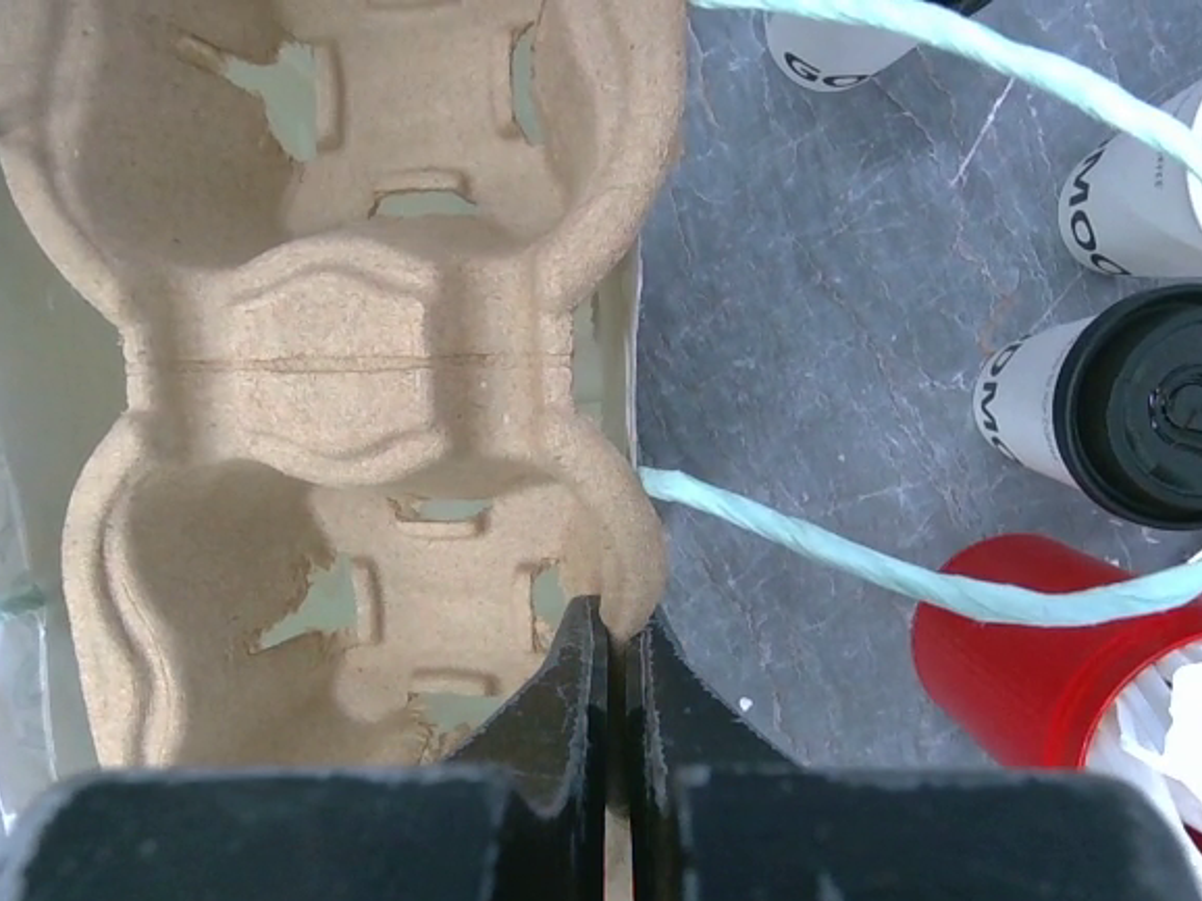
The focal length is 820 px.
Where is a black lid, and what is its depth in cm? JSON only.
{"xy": [1180, 385], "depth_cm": 28.1}
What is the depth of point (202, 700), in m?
0.146
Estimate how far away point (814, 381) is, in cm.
39.9
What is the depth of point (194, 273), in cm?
12.8
